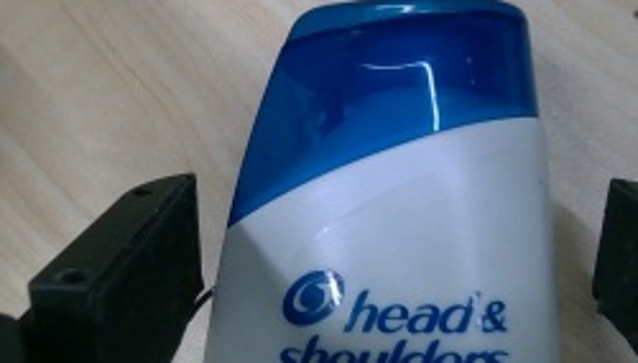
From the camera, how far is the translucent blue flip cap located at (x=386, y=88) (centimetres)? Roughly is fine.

Around 8 centimetres

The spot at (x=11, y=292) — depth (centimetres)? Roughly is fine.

Around 12 centimetres

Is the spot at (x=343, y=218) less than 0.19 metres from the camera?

Yes

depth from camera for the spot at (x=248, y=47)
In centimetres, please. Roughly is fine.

Around 12 centimetres

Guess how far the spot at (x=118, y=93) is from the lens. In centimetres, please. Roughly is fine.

Around 13 centimetres

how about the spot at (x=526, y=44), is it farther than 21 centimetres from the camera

No

